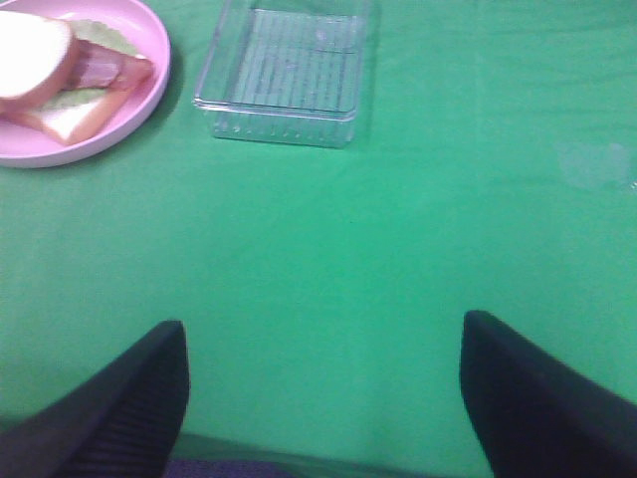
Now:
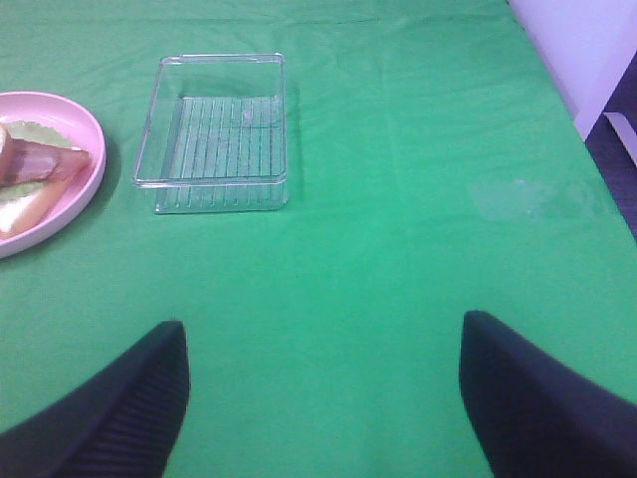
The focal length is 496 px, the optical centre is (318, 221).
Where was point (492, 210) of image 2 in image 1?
[579, 178]
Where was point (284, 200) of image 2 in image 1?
[348, 138]
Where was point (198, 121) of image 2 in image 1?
[268, 39]
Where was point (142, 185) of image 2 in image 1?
[203, 106]
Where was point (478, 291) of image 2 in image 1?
[546, 267]
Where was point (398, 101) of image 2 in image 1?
[492, 35]
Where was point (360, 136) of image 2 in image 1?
[442, 74]
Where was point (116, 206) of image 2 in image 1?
[176, 123]
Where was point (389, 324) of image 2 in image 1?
[442, 288]
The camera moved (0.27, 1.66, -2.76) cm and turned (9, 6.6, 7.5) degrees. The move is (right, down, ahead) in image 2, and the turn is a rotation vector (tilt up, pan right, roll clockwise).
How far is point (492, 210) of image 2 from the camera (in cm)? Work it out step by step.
Same point in image 1: (579, 178)
Lens distortion: small
Without the rotation = (579, 178) rotated by (-9, -6.6, -7.5) degrees = (506, 228)
Shift in y = 228 − 210 = 18 px
Pixels from centre = 228 − 221 = 7 px
Depth = (focal length × move down − pixels from centre × move ahead) / shift = (496 × 1.66 − 7 × (-2.76)) / 18 = (823.36 − (-19.32)) / 18 = 842.68 / 18 = 46.8 cm
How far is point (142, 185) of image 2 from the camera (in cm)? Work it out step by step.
Same point in image 1: (203, 106)
Lens distortion: small
Without the rotation = (203, 106) rotated by (-9, -6.6, -7.5) degrees = (135, 203)
Shift in y = 203 − 185 = 18 px
Pixels from centre = 203 − 221 = -18 px
Depth = (focal length × move down − pixels from centre × move ahead) / shift = (496 × 1.66 − (-18) × (-2.76)) / 18 = (823.36 − 49.68) / 18 = 773.68 / 18 = 43.0 cm
